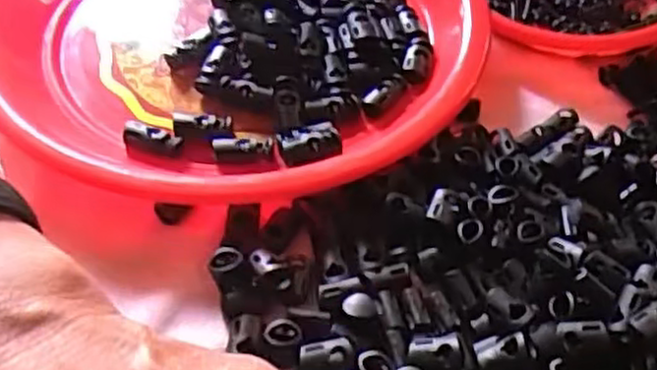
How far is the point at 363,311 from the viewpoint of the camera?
11.24 inches

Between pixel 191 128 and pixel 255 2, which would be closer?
pixel 191 128

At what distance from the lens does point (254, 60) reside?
373mm

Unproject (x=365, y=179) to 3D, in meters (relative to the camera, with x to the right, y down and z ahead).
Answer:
(0.017, -0.003, 0.320)

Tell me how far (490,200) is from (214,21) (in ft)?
0.599

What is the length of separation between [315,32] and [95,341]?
0.721 ft

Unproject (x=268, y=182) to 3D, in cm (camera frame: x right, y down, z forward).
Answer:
(-2.4, -0.1, 31.5)

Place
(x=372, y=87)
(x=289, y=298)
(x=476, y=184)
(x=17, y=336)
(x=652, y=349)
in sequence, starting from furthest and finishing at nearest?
(x=372, y=87)
(x=476, y=184)
(x=289, y=298)
(x=652, y=349)
(x=17, y=336)

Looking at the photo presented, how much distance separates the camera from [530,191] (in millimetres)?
326

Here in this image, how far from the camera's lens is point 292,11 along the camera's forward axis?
0.400 m

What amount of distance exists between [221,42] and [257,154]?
0.073m

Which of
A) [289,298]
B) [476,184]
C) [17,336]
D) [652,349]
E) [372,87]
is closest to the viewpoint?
[17,336]

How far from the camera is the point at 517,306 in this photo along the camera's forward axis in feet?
0.916

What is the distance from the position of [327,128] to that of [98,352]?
0.547 feet

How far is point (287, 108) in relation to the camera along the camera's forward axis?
14.09 inches

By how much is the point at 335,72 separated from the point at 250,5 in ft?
0.200

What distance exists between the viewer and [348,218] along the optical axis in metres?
0.318

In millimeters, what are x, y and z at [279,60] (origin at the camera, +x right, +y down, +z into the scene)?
(-23, -64, 376)

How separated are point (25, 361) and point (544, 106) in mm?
272

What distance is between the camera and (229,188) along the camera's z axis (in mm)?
313

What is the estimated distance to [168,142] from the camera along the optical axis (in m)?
0.350

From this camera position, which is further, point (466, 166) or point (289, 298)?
point (466, 166)

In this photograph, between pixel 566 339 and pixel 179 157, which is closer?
pixel 566 339
